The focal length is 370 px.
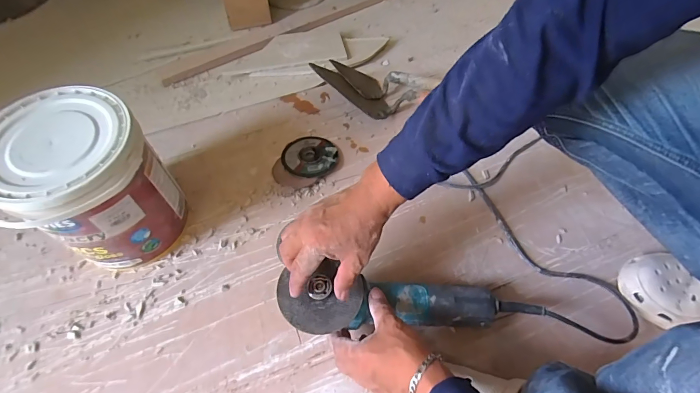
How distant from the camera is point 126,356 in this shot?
19.68 inches

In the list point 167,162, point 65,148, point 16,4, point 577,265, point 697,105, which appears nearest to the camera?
point 697,105

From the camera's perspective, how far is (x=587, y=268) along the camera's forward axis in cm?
57.5

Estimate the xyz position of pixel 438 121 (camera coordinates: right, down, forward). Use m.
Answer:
(0.082, -0.071, 0.345)

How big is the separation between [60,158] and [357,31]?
2.274 feet

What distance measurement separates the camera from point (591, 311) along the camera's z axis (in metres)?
0.534

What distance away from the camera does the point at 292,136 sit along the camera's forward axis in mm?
699

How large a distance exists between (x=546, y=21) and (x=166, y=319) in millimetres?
566

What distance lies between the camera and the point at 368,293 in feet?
1.549

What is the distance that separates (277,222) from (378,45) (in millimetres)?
486

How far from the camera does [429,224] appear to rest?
2.014ft

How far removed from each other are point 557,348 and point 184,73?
85.2 centimetres

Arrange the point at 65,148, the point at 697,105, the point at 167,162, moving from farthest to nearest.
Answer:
the point at 167,162 → the point at 65,148 → the point at 697,105

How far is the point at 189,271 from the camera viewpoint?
0.561m

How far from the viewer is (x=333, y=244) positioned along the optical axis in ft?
1.274

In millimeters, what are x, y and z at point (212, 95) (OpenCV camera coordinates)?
(-287, -210, 769)

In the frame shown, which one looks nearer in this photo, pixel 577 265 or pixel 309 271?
pixel 309 271

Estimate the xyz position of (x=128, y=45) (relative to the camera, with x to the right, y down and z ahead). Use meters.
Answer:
(-0.505, -0.345, 0.842)

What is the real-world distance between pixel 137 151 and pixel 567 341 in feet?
2.022

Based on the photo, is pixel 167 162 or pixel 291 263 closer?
pixel 291 263

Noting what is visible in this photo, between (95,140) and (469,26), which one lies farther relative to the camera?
(469,26)

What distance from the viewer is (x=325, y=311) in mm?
444

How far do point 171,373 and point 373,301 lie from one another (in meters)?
0.287
